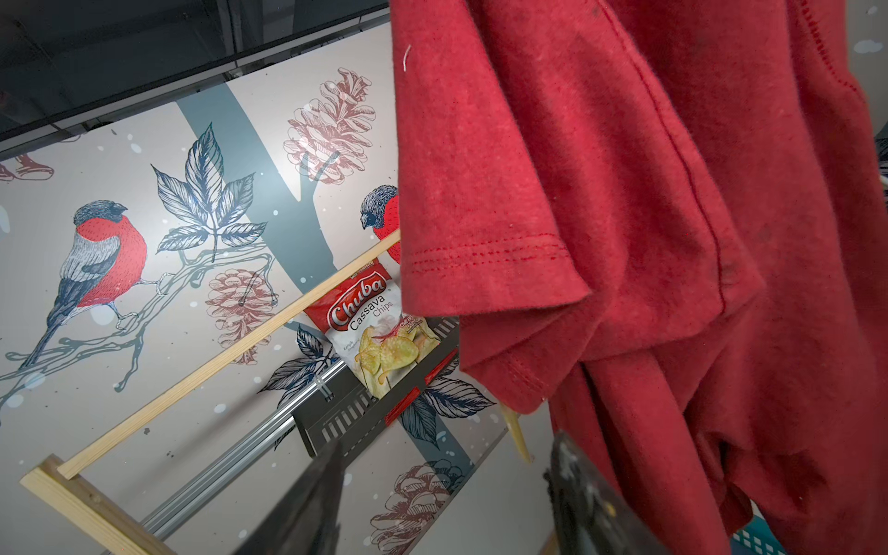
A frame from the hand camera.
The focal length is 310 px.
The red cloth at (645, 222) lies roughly 4.0 inches from the fingertips.
